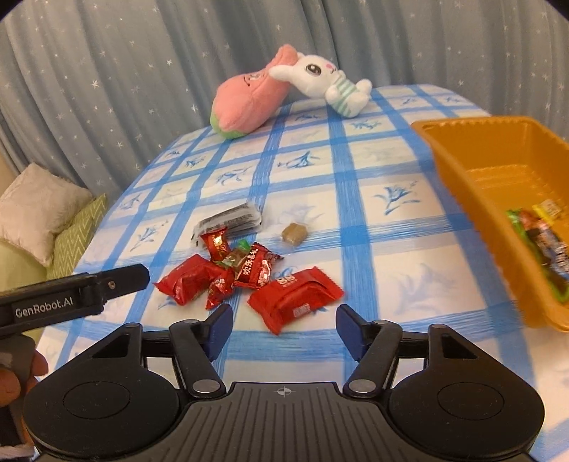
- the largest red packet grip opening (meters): 0.034
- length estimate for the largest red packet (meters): 0.064
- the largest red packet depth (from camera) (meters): 0.197
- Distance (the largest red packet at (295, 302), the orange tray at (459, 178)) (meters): 0.168
